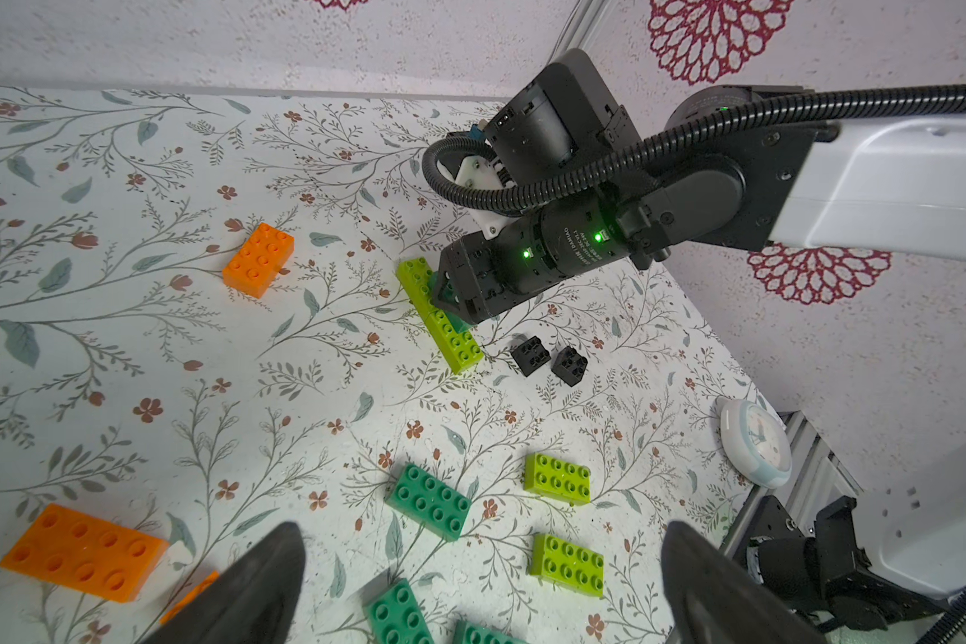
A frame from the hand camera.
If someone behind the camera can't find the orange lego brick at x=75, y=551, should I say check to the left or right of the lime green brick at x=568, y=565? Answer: left
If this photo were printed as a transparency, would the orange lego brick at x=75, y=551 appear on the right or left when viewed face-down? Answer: right
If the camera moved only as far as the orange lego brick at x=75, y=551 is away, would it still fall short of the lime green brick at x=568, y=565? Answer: yes
